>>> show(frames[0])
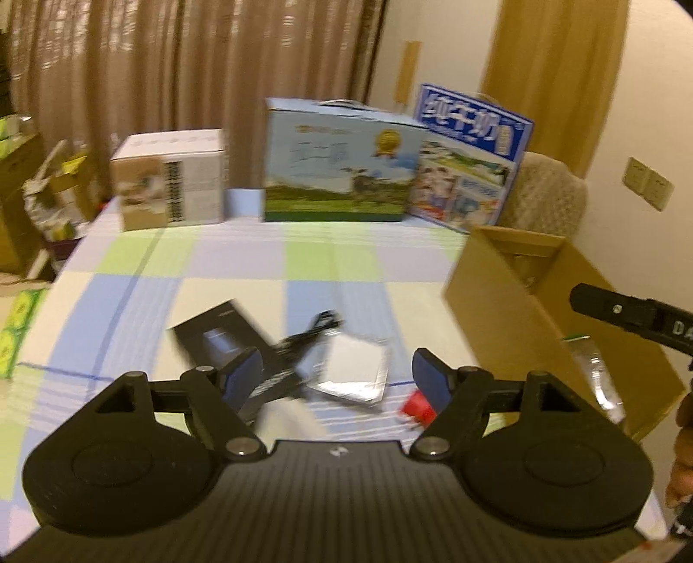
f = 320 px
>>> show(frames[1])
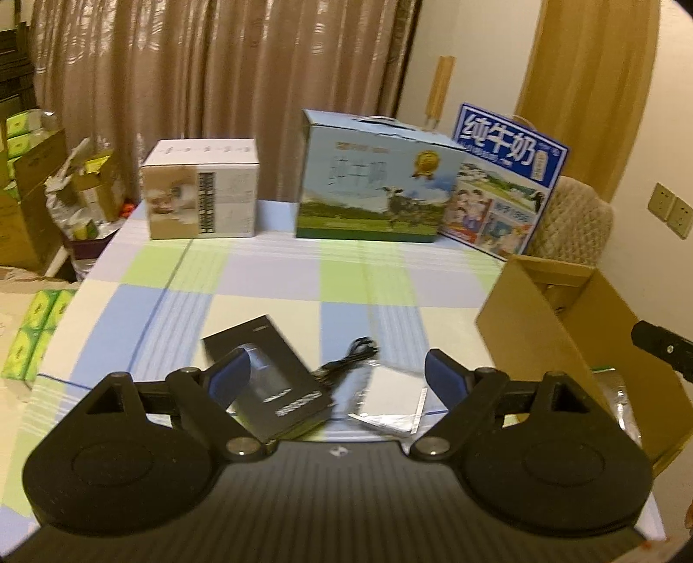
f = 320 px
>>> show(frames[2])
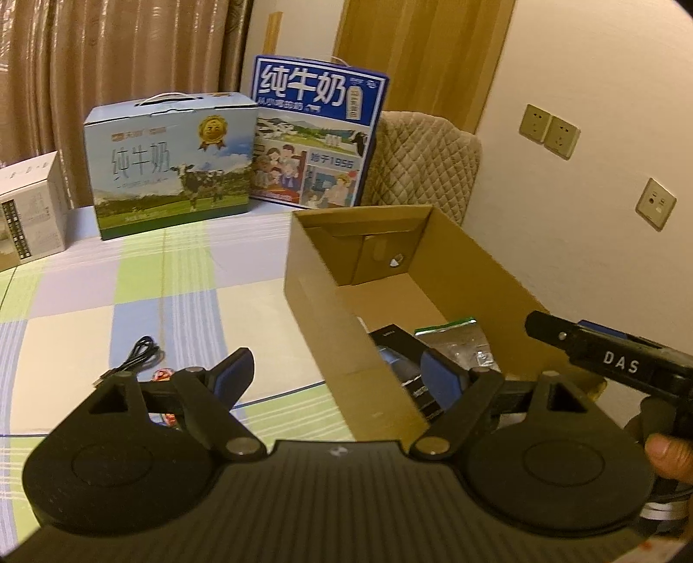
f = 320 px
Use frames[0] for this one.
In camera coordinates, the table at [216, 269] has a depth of 444 millimetres.
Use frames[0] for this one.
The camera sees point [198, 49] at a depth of 1019 millimetres.
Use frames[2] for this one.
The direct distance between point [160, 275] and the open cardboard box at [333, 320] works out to 283 millimetres.
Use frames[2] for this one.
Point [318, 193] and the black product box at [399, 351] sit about 387 millimetres from each other.
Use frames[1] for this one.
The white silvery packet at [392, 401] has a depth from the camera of 299 millimetres.
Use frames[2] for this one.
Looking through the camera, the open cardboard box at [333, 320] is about 291 millimetres away.
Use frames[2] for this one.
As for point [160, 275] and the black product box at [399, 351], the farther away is point [160, 275].
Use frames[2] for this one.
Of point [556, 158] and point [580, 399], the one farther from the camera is point [556, 158].
